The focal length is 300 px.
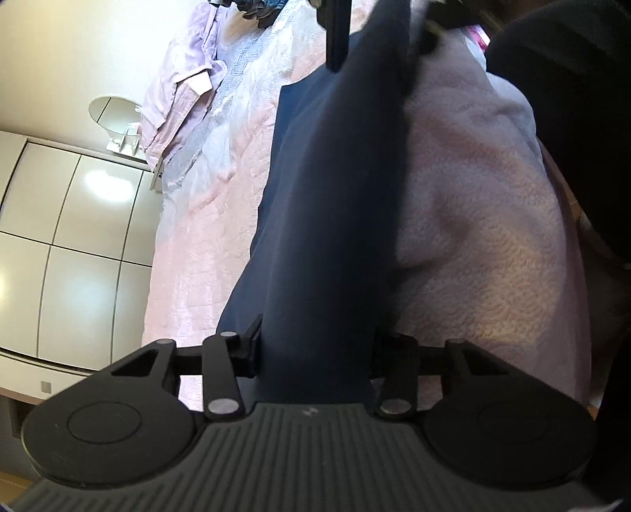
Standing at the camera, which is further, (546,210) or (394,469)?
(546,210)

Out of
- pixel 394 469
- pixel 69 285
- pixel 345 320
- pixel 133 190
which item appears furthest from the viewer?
pixel 133 190

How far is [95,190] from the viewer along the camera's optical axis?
75.99 inches

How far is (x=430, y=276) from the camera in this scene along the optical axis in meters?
0.133

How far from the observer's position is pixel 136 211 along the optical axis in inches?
84.18

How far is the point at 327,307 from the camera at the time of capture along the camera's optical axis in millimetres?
102

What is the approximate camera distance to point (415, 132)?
0.491ft

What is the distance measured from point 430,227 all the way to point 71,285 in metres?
2.412

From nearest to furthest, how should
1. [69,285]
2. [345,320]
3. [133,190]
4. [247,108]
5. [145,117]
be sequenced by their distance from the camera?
[345,320] → [247,108] → [145,117] → [69,285] → [133,190]

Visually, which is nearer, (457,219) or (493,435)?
(493,435)

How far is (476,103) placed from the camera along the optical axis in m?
0.135

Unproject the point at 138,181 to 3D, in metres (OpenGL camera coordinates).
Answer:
(-1.495, 0.621, -2.190)

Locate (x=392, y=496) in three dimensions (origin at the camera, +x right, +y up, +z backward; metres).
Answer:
(0.014, -0.042, -0.035)

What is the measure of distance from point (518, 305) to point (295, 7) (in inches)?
25.44

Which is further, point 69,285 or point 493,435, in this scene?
point 69,285

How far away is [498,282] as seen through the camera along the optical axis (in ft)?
0.359

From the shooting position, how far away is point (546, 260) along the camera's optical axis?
0.336 feet

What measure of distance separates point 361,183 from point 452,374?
0.247ft

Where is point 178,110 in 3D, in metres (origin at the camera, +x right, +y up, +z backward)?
(-0.492, 0.536, -0.930)

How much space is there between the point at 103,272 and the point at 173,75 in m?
1.723

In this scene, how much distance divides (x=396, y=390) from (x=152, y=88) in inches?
56.90

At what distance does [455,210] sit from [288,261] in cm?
8.4

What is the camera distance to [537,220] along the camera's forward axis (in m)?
0.110
